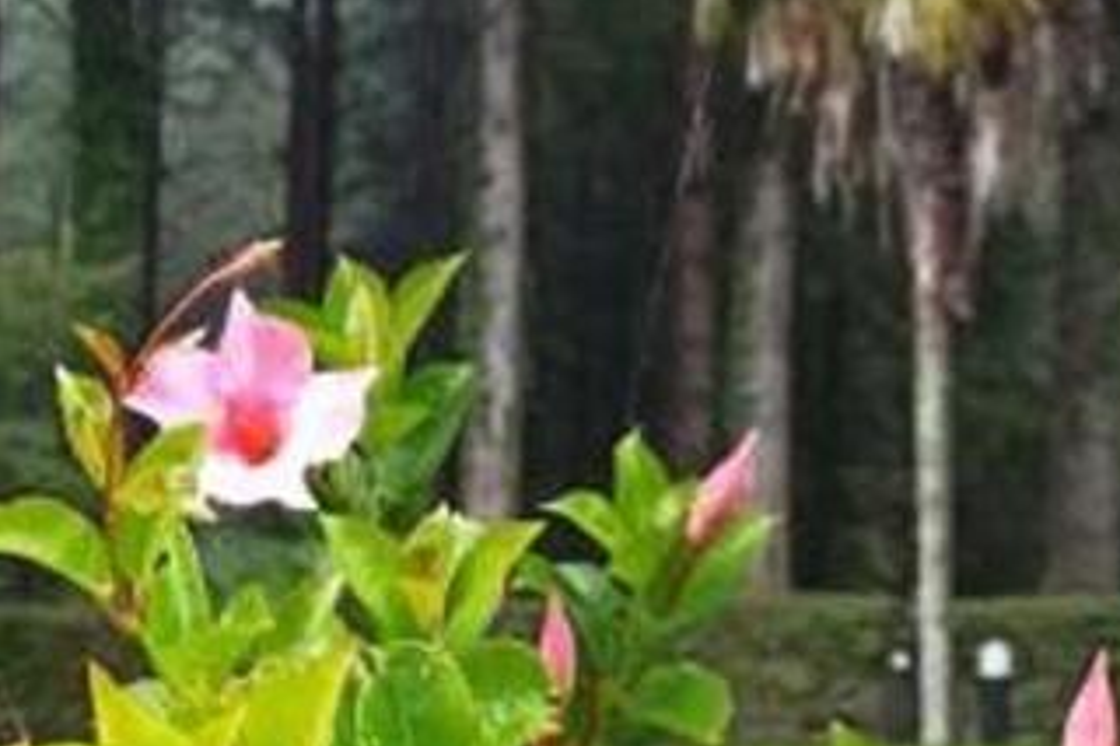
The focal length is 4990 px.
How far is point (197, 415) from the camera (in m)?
1.434
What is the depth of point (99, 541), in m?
1.489
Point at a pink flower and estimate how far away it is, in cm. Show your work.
Location: (253, 408)
Opposite edges: (152, 358), (348, 446)
Span in pixels = sqrt((348 - 152)^2 + (446 - 358)^2) = 215 px
Physical span ≈ 6.1 cm
Distance = focal length * physical span / span in pixels = 4990 * 6.1 / 215 = 141.6 cm
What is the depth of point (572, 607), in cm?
157.5
